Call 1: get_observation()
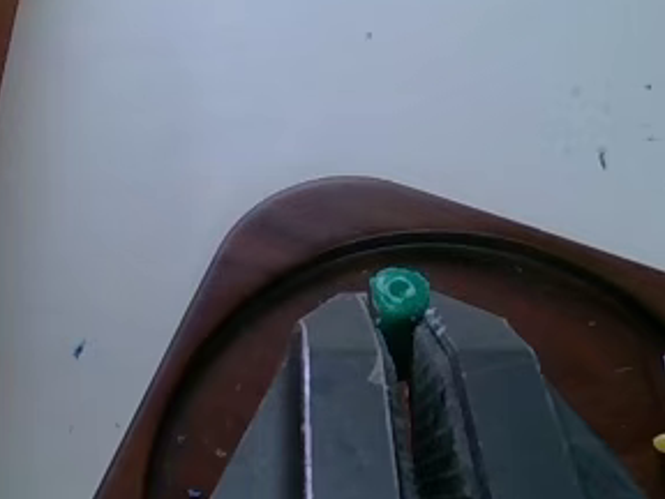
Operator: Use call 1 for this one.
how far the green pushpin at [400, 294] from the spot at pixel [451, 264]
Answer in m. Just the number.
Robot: 0.050
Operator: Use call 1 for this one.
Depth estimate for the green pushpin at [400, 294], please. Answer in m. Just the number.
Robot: 0.096
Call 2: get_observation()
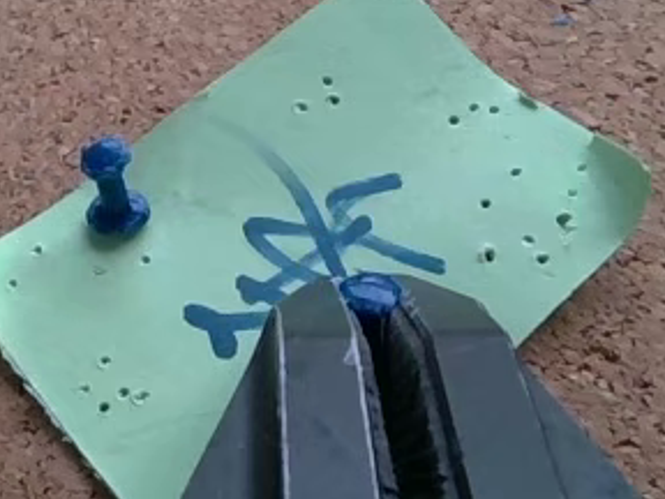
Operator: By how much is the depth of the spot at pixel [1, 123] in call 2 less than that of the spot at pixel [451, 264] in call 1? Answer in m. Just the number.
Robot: 0.021
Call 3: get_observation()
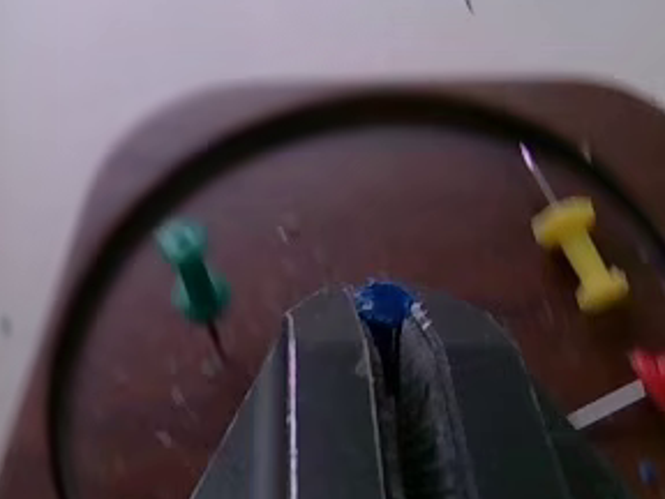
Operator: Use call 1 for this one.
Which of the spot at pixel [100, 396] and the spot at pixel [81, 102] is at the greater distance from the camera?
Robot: spot at pixel [81, 102]
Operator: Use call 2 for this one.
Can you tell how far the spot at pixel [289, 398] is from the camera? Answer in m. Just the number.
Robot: 0.071
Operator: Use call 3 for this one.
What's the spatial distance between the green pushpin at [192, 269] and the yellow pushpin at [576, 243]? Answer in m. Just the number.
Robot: 0.053
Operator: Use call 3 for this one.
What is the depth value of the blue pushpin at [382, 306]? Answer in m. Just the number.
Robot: 0.094
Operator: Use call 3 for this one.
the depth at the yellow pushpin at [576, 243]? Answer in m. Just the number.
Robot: 0.126
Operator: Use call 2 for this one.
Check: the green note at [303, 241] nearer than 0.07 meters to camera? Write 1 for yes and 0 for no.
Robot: 0
